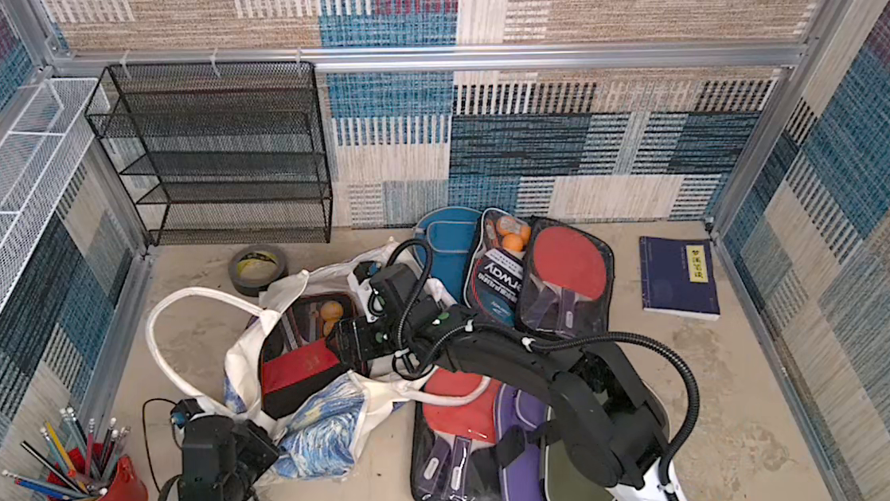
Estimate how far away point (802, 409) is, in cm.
101.8
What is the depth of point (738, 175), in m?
1.15
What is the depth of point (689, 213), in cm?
125.1
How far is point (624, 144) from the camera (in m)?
1.13
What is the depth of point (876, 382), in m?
0.86
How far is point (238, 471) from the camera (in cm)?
75.8
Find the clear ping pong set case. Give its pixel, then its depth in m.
(495, 272), 1.083 m
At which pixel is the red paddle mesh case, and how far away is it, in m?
(567, 298), 1.064 m
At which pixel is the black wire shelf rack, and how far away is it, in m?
(240, 146), 1.118 m
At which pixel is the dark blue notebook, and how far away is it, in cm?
(679, 275), 114.1 cm
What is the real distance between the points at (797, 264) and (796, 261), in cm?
0.6
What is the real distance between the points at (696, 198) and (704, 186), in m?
0.03
